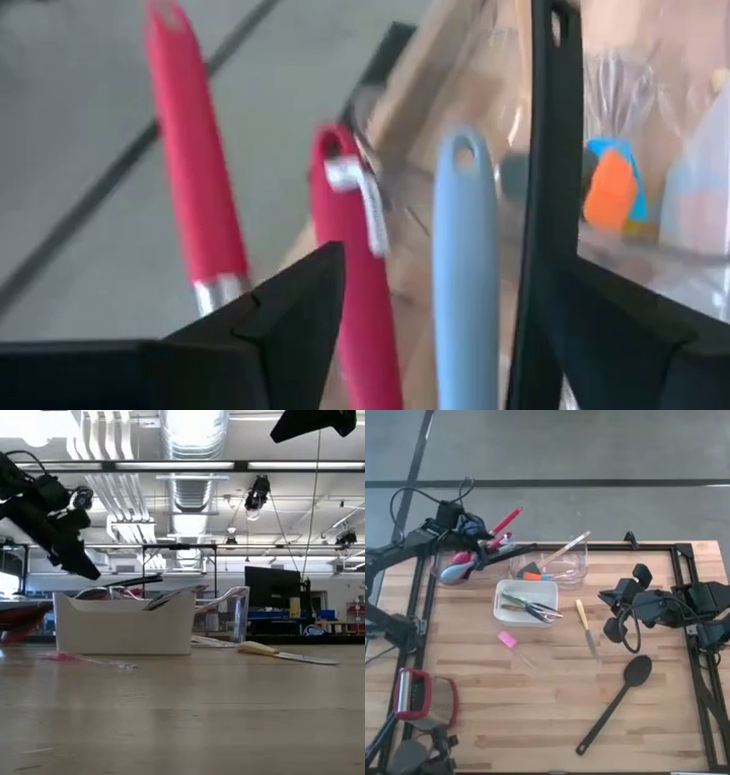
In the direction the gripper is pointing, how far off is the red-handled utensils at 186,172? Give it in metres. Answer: approximately 0.053 m
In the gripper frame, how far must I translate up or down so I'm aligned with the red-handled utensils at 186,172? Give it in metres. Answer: 0.007 m up
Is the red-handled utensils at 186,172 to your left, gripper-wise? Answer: yes
